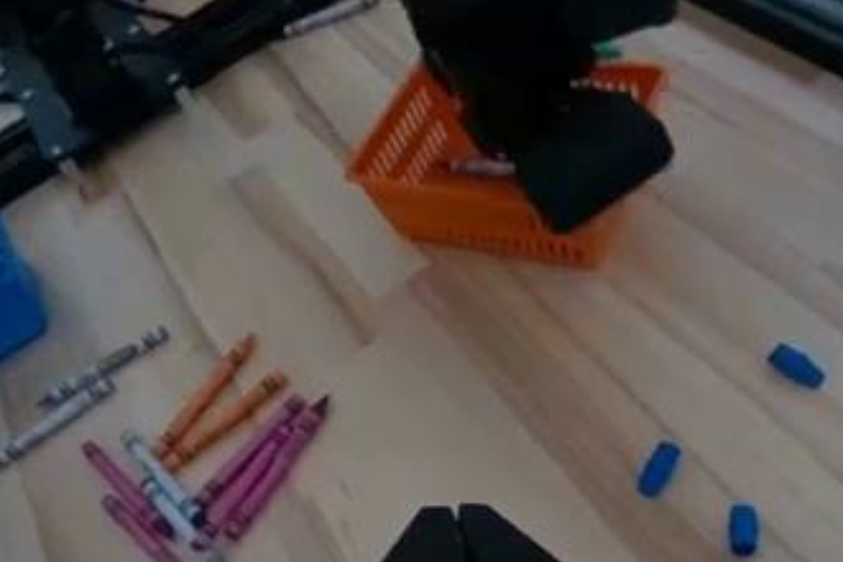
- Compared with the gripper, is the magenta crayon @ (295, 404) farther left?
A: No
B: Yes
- B
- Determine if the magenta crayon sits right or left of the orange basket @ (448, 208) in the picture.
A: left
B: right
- A
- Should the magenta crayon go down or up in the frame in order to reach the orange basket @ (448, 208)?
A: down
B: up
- B
